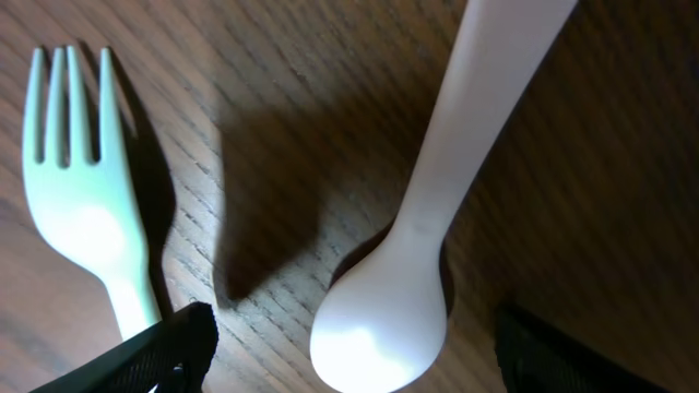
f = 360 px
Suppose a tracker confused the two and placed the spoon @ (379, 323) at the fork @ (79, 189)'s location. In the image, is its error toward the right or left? left
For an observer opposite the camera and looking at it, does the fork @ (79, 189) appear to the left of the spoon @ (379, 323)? no
